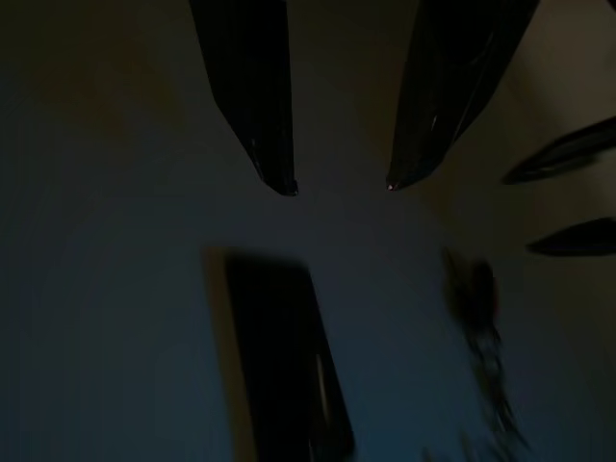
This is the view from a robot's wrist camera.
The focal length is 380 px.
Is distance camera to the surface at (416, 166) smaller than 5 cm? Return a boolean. false
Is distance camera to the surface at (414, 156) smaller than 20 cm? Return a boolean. true
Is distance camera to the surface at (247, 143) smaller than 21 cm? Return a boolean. true
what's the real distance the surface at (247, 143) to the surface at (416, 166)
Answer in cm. 4.1 cm
